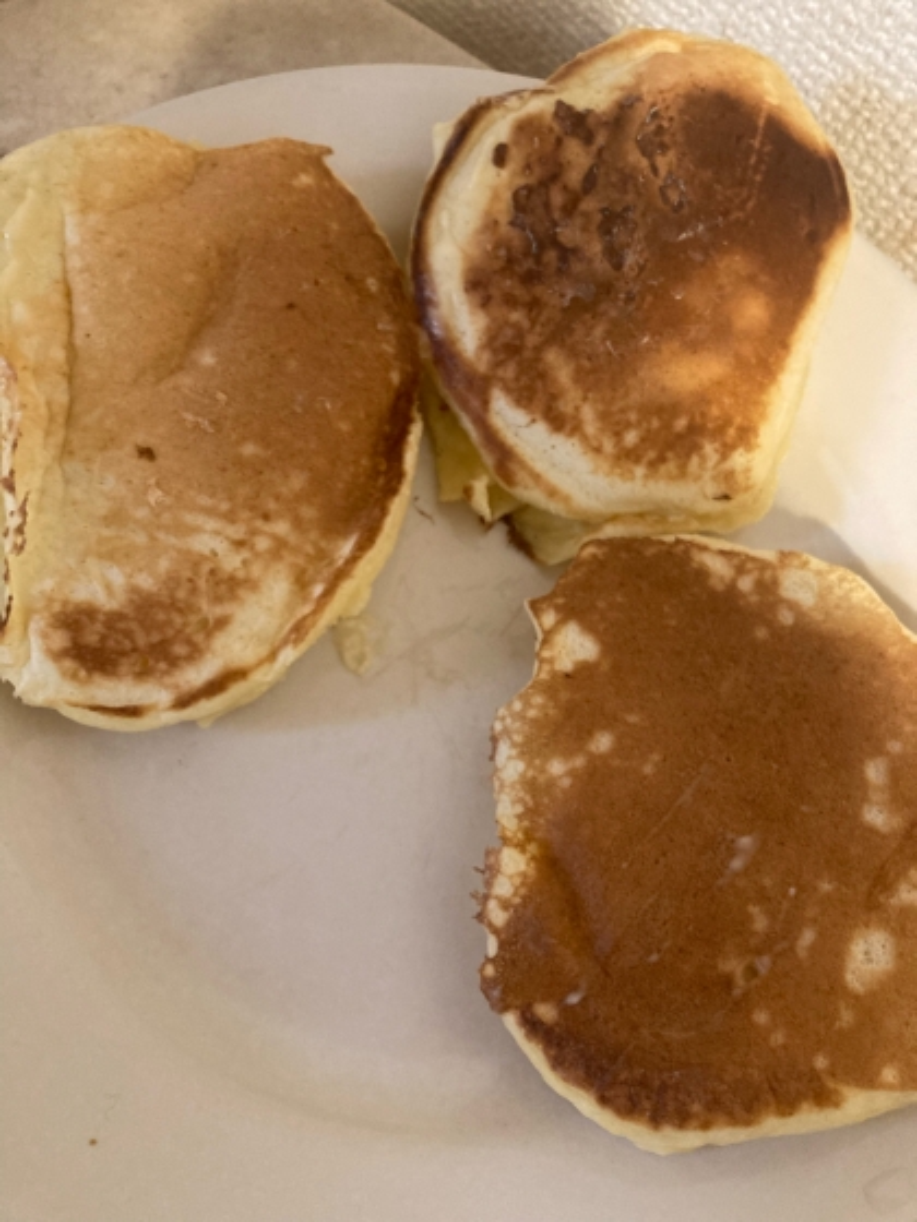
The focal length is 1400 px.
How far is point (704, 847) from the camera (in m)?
0.22
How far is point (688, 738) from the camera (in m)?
0.23
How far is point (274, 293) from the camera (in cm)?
22.2
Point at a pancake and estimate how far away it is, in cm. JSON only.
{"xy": [627, 289], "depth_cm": 23.0}
